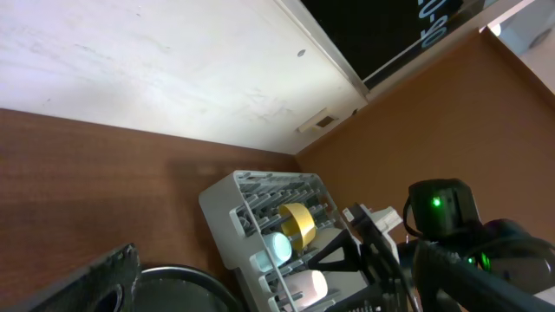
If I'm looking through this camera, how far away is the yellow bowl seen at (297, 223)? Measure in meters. 0.653 m
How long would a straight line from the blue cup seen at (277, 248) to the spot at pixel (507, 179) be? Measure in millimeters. 746 mm
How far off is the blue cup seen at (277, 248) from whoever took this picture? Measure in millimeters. 537 mm
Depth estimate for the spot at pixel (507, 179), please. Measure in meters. 0.825 m
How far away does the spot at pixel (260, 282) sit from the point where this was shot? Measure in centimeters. 51.2 cm
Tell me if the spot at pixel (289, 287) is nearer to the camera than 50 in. yes
